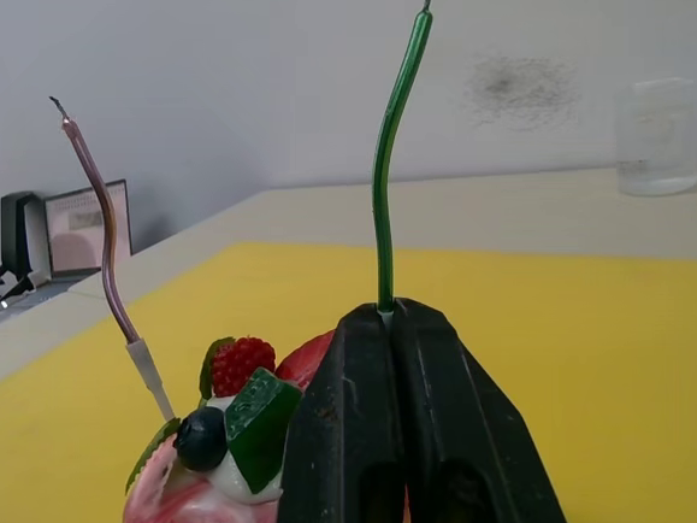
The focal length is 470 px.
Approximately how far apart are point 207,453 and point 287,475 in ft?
0.189

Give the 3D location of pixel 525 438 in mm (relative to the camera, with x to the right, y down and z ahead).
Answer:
(24, 24, 63)

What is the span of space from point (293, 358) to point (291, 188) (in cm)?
73.3

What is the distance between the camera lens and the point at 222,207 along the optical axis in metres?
0.986

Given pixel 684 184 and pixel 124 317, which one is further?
pixel 684 184

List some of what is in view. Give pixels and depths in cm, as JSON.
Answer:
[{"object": "green candle", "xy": [381, 186], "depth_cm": 9.6}]

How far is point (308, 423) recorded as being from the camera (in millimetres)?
65

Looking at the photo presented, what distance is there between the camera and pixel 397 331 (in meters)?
0.084

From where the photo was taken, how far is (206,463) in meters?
0.109

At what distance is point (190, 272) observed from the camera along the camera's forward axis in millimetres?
495

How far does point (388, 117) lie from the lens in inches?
3.62

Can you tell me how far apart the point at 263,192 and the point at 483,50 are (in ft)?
1.564

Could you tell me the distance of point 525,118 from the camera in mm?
564

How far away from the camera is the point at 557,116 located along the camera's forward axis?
0.541m

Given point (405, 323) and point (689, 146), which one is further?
point (689, 146)

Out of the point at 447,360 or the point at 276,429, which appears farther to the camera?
the point at 276,429

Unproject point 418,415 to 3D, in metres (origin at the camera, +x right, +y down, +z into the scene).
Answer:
(0.010, 0.021, 0.065)

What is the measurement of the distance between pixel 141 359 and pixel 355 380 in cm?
9.3
